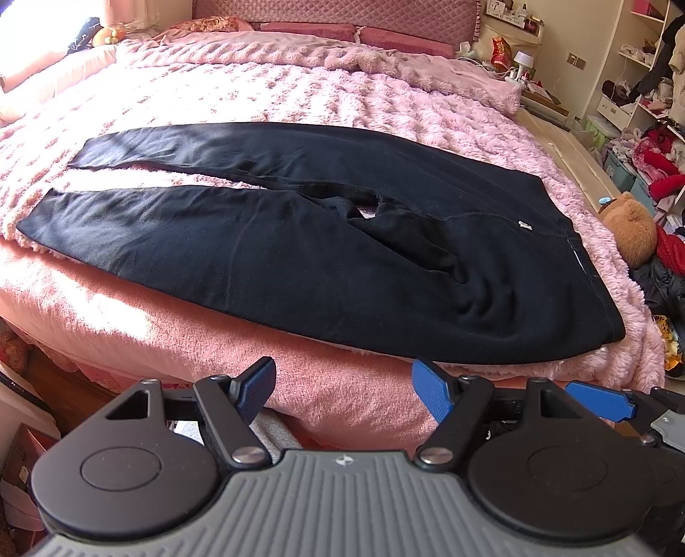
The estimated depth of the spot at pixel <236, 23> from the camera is 136.9 cm.
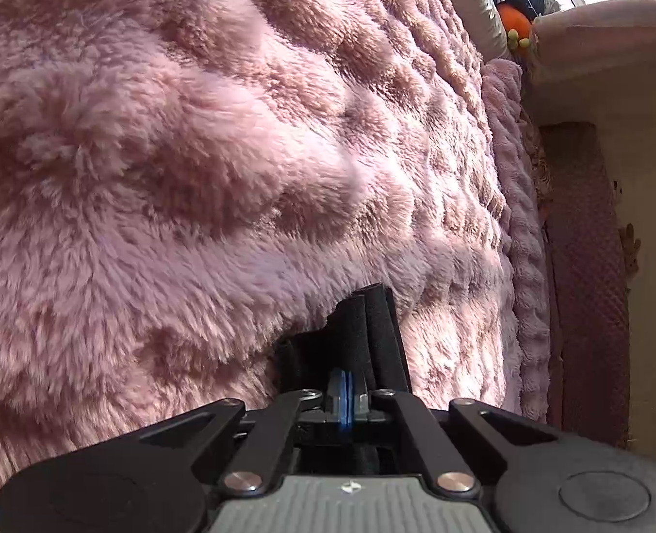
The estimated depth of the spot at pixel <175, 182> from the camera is 11.2 cm.
